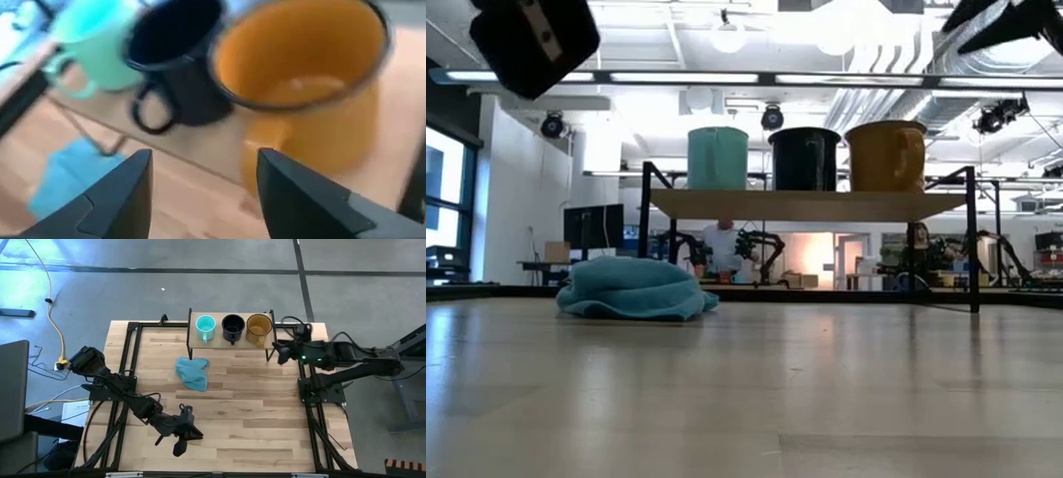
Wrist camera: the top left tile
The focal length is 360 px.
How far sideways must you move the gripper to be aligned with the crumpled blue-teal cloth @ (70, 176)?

Left: 161 mm

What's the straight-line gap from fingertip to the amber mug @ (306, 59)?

199 mm

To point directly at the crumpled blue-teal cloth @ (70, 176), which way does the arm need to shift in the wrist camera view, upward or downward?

Down

